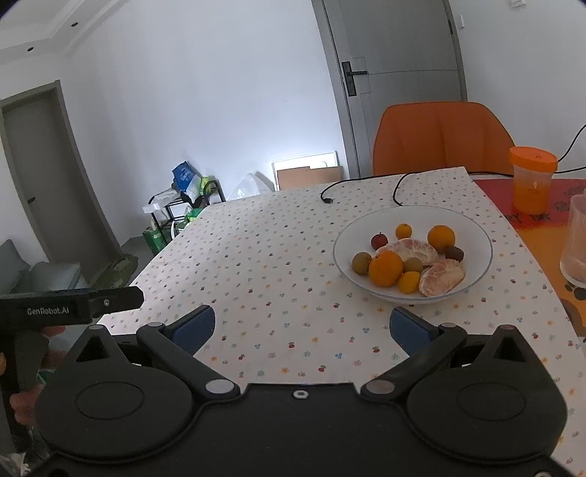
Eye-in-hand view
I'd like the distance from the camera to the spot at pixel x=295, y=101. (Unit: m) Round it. Around 1.7 m.
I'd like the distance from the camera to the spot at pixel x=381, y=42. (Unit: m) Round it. Around 1.3 m.
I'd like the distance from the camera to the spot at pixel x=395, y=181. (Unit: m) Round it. Around 0.6 m.
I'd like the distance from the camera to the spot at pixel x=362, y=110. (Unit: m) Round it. Around 1.6 m.
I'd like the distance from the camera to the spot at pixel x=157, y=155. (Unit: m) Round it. Around 2.0 m.
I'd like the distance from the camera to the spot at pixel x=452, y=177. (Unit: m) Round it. Around 0.6 m.
